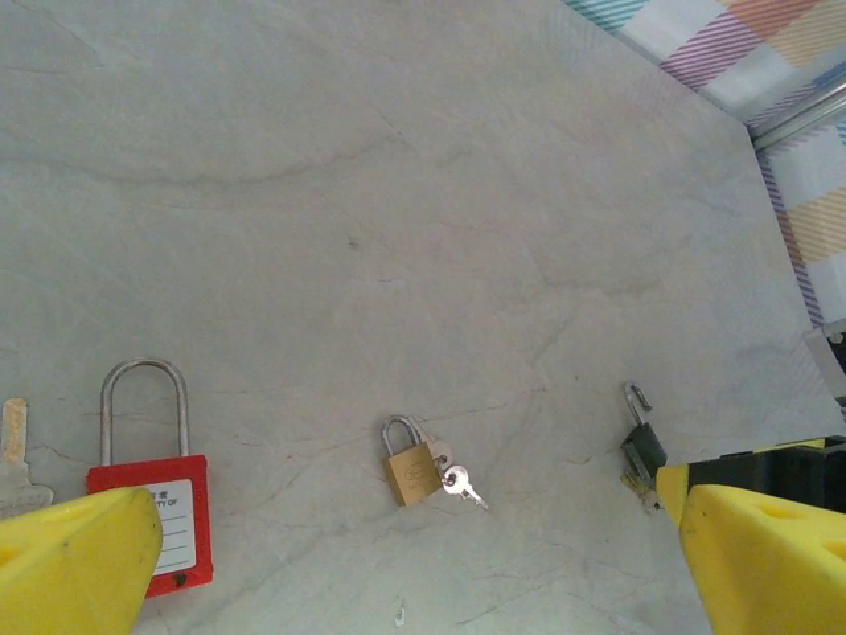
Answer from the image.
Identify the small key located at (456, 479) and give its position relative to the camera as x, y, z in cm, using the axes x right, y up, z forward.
(2.2, -8.4, 27.3)
